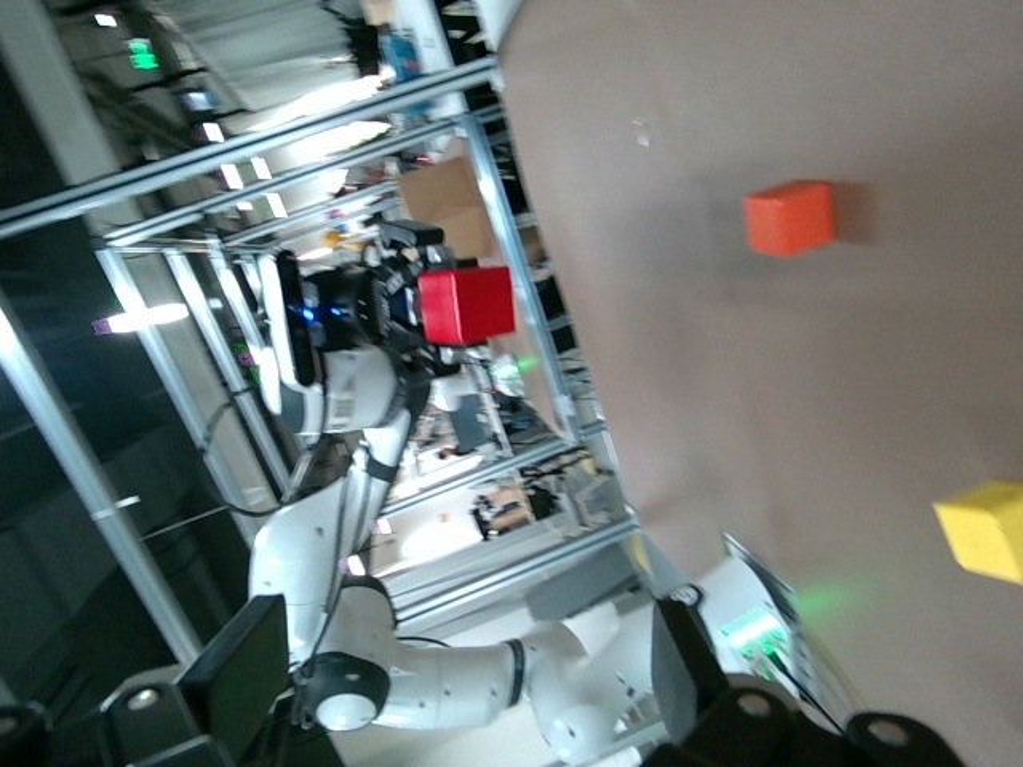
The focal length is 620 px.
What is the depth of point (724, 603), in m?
0.92
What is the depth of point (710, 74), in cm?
60.2
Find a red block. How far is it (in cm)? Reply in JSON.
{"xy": [790, 216], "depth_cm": 50.3}
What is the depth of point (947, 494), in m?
0.50
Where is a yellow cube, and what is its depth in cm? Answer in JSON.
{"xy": [982, 520], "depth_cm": 41.4}
